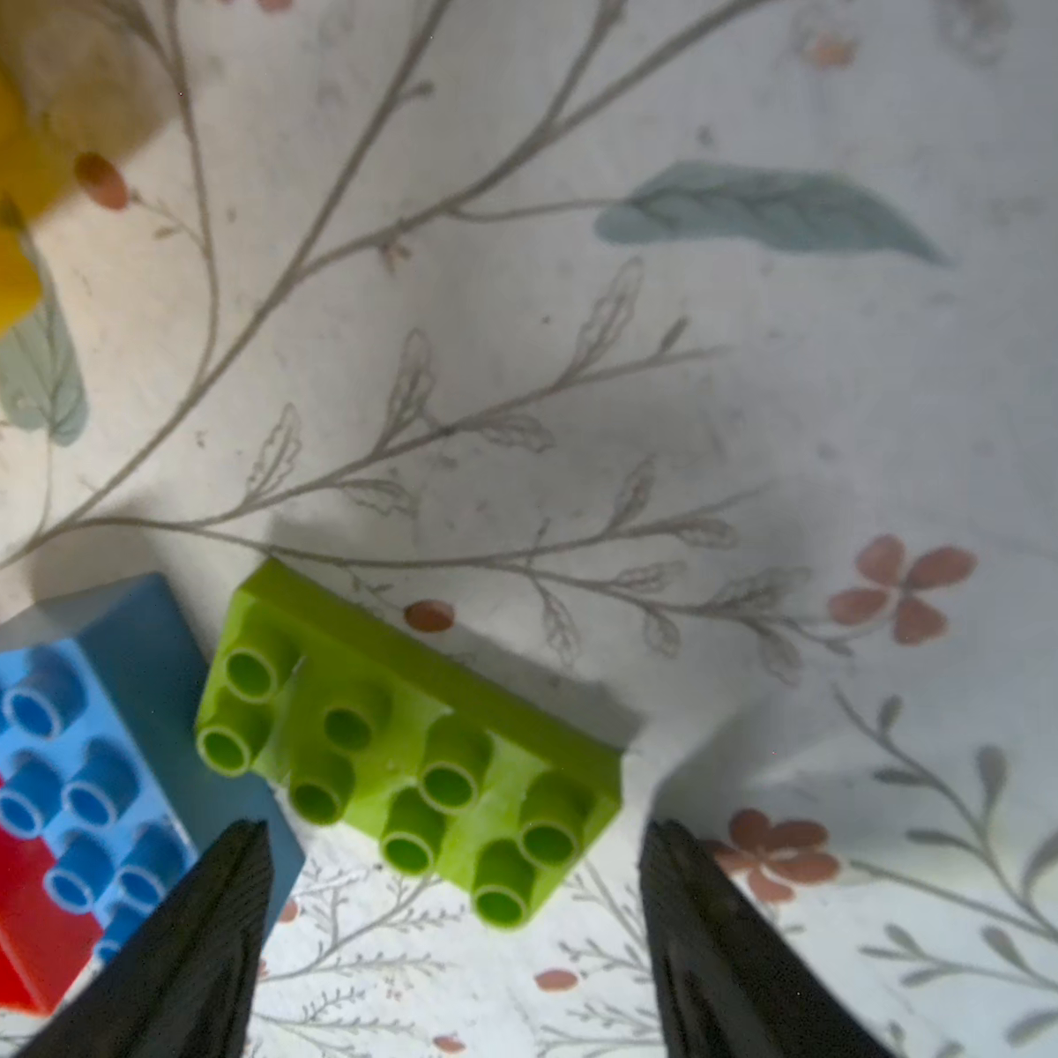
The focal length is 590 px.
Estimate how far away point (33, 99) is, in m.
0.077
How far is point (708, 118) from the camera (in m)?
0.062
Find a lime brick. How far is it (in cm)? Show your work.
Pixel: (409, 741)
Opposite edges: (218, 652), (583, 855)
Size in pixels = sqrt((583 - 218)^2 + (855 - 652)^2) = 418 px
Actual size ≈ 5.8 cm
Distance = focal length * actual size / size in pixels = 590 * 5.8 / 418 = 8.2 cm
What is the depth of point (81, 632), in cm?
8.8
